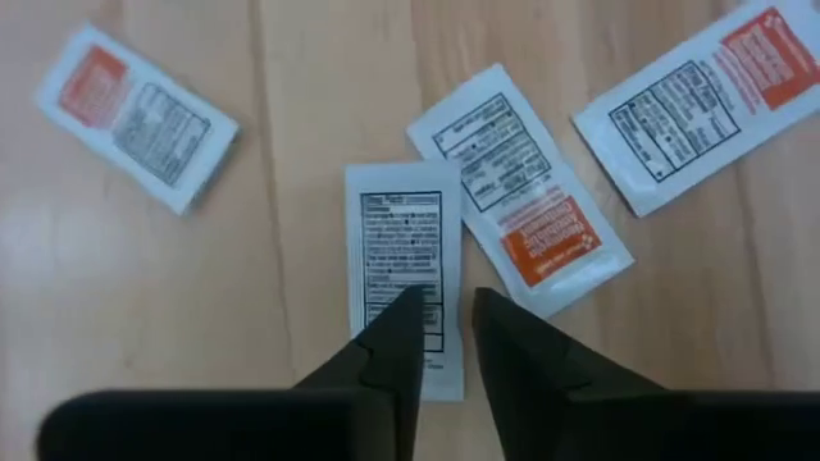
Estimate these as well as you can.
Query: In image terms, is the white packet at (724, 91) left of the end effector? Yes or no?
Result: No
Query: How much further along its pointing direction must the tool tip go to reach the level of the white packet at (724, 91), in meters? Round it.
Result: 0.02m
